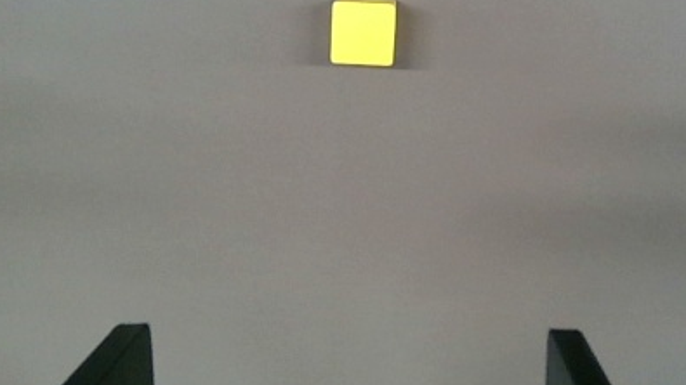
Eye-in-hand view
how far forward along the tool axis is the yellow block relative to the finger tips
Round it. Answer in a sentence.
Only counting the approach direction, the yellow block is forward of the fingertip plane by 15 inches.

In the robot's wrist image, does the tool tip move up or down to aim at the yellow block? Answer in a sentence.
In image space, the end effector points at the yellow block after moving up.

